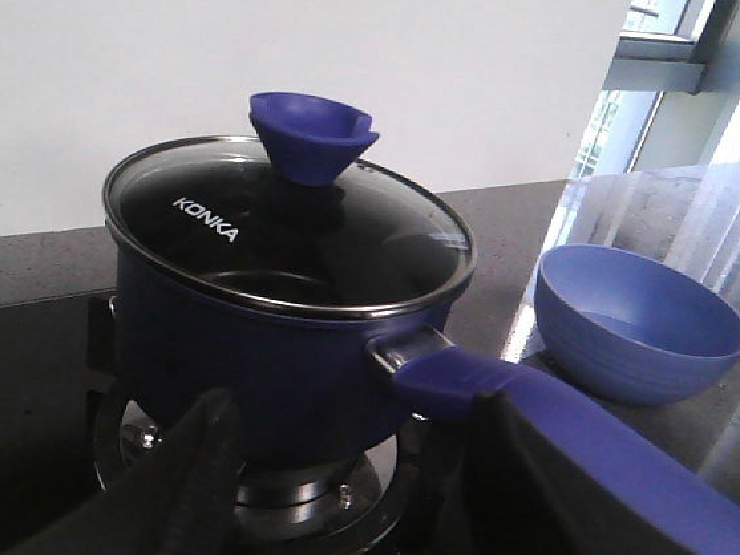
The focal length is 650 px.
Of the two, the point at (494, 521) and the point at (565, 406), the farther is the point at (565, 406).
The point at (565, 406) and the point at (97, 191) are 44 cm apart.
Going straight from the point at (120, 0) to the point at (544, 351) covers 41 cm.
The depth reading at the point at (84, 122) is 49 cm.
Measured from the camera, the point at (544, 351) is 52 cm away.
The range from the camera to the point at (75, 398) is 37 cm.
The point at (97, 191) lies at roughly 52 cm from the camera.
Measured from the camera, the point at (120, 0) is 45 cm away.
